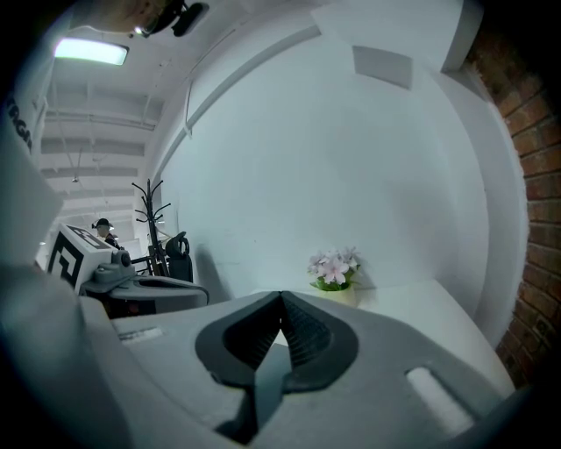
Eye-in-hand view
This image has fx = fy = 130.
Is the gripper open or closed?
It looks closed.
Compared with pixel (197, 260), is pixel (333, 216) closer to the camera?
yes
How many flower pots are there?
One.
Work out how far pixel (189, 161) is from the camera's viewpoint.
100 centimeters
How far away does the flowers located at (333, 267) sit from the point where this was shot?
35 centimeters
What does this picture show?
A wide-angle view past a gripper shows a pot of pale pink flowers against a white wall, with a brick wall on the right and a coat rack and a person in the background on the left.
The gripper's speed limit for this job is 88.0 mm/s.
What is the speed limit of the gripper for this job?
The gripper's speed limit is 88.0 mm/s.
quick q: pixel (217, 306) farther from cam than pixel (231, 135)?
no
